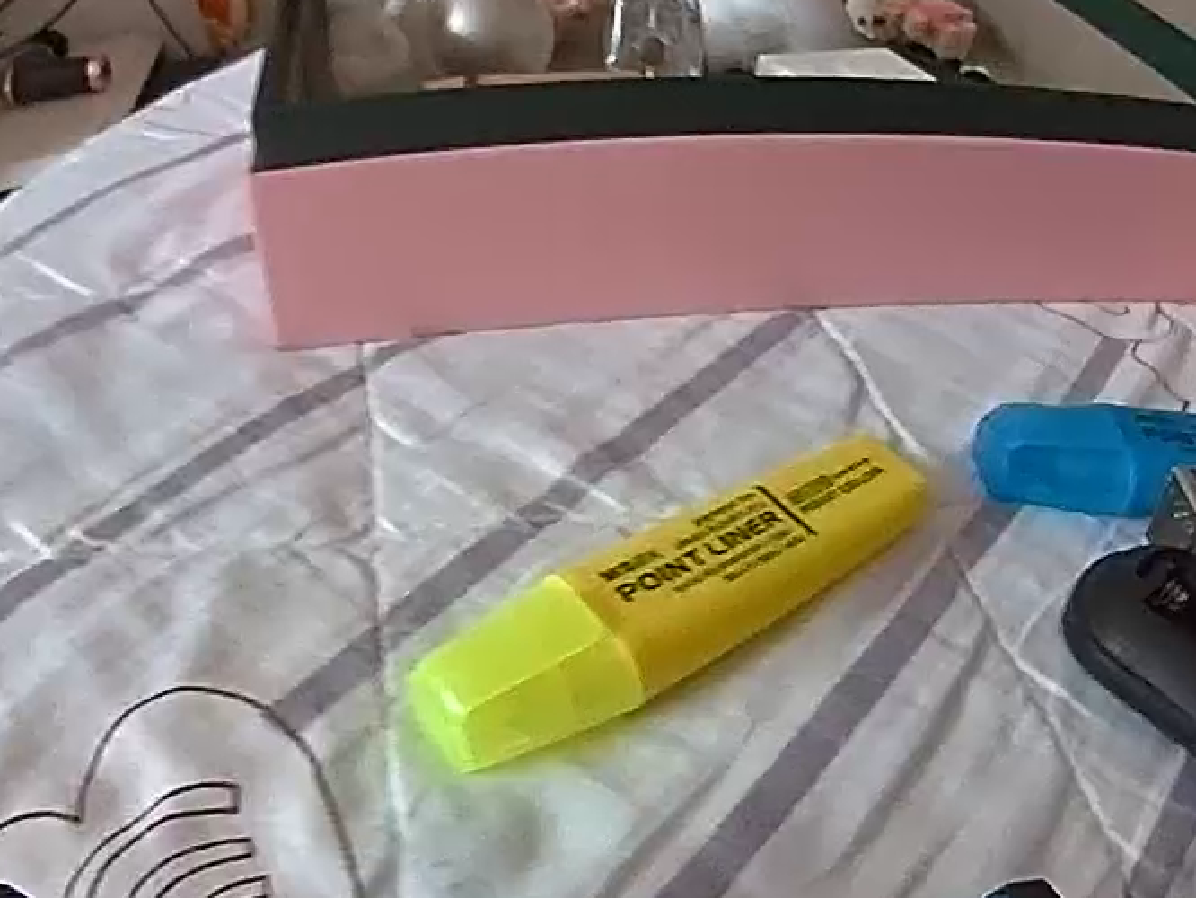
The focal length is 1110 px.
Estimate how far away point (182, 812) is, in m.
0.161
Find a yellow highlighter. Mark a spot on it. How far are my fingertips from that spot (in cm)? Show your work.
Where the fingertips would meet: pixel (495, 861), depth ~ 13.1 cm
Yellow highlighter: pixel (649, 611), depth ~ 17.1 cm
Ahead = object depth - fingertip depth = 17.1 - 13.1 = 4.0 cm
Right of the fingertips ~ 2.4 cm
Down from the fingertips ~ -2.9 cm
Distance = sqrt(ahead**2 + right**2 + down**2) = sqrt(4.0**2 + 2.4**2 + (-2.9)**2) = 5.5 cm
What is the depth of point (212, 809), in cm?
16.2
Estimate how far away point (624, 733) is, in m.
0.170
